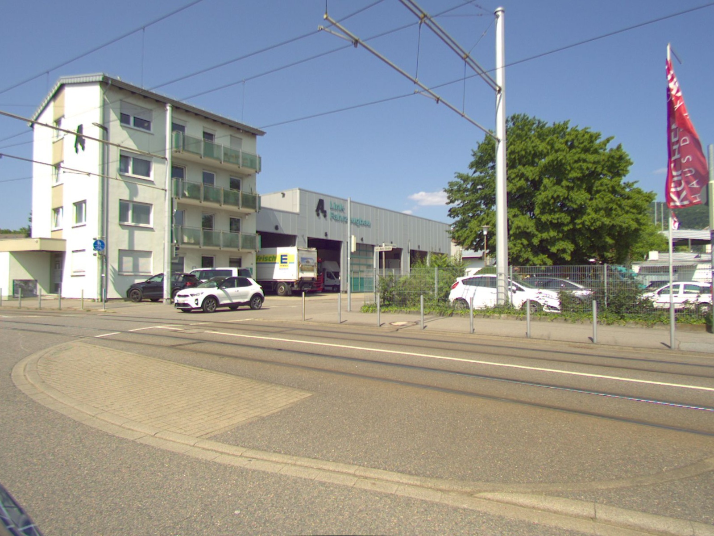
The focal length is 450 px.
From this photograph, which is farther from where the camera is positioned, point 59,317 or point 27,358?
point 59,317

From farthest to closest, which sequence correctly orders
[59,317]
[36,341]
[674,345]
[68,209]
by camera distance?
[68,209], [59,317], [36,341], [674,345]

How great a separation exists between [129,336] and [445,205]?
27164mm

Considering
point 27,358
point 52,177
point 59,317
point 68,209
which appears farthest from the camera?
point 52,177

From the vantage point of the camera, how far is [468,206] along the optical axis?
3312 cm

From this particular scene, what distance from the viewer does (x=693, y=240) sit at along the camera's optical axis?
209ft

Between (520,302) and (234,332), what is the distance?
911cm

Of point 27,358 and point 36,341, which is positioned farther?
point 36,341

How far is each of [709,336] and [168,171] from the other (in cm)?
2682

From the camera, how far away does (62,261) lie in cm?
2621

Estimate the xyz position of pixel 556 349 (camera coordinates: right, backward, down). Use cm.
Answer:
(405, -916, 160)

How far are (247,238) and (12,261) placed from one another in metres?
13.8

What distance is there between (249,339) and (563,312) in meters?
9.01

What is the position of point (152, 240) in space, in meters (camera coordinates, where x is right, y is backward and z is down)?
(-12.19, -26.13, -1.57)

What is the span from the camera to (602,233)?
88.6ft

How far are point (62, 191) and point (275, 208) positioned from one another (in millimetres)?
15905

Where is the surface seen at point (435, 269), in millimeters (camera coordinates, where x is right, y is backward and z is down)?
(3292, -18850, 59)

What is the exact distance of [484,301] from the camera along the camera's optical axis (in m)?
15.5

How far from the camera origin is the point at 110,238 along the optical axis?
79.2 ft

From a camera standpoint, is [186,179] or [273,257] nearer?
[186,179]

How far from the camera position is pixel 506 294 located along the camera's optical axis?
13998mm

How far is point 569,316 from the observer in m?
12.8

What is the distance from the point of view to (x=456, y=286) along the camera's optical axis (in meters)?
16.3
